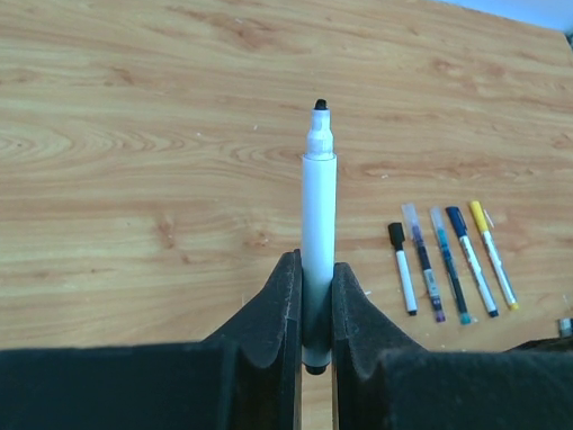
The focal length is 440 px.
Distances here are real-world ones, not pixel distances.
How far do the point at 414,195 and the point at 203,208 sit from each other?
257mm

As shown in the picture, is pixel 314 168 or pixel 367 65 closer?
pixel 314 168

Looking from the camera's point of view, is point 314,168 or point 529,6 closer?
point 314,168

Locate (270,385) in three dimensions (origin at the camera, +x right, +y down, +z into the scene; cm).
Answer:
(-0.2, 2.6, 6.6)

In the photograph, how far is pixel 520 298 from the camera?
1.697 feet

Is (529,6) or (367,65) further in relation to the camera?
(529,6)

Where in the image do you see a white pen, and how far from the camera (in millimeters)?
(316,203), 115 millimeters

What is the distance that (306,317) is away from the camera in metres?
0.125

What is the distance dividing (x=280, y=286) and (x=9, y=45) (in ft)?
1.527

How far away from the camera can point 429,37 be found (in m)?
0.682

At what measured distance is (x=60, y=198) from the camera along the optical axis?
0.400 m

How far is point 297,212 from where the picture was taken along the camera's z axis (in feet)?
1.542

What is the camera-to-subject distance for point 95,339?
36.2 centimetres

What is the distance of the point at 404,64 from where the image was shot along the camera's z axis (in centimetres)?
63.2

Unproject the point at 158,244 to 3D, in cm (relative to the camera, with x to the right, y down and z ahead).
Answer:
(-11.6, 2.7, 41.0)

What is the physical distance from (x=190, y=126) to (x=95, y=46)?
0.132 metres

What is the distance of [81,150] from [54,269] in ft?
0.384

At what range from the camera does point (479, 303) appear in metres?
0.494
